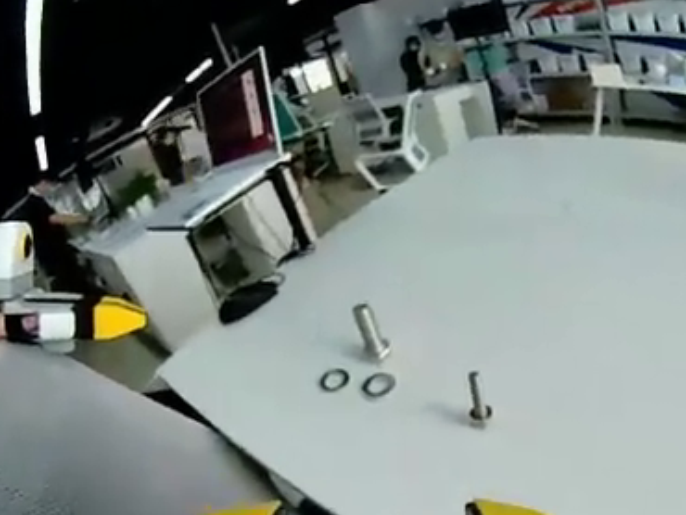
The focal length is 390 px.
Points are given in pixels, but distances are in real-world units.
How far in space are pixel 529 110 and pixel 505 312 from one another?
4479 mm

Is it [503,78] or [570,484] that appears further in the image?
[503,78]

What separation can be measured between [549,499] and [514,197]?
1.962 ft

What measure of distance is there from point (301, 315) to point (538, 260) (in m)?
0.347

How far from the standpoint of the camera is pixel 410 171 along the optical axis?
7.555 feet

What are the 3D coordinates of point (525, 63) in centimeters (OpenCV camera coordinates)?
(219.6, -253.8, 412.0)

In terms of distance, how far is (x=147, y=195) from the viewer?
9.403 feet

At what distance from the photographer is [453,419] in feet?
1.030

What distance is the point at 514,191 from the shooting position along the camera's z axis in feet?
2.384

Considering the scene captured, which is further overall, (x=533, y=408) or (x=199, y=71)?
(x=199, y=71)

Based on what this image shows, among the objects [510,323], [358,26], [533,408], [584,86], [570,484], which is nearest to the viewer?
[570,484]

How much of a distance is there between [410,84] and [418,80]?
0.105m

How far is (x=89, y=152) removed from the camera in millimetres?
4378

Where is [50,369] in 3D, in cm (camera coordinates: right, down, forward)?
(-26.2, 8.5, 26.8)

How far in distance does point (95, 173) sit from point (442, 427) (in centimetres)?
540.1

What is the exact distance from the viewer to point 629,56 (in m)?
3.172

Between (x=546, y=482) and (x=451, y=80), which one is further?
(x=451, y=80)

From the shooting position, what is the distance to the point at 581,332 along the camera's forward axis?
349 mm

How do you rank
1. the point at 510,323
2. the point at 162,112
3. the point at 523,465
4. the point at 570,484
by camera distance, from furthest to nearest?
the point at 162,112 > the point at 510,323 > the point at 523,465 > the point at 570,484

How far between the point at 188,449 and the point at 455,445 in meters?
0.265

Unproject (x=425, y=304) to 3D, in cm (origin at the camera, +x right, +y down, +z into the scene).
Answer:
(10.4, 5.8, 48.5)

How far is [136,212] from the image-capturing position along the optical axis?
279.2cm

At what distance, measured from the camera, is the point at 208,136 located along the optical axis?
3.249ft
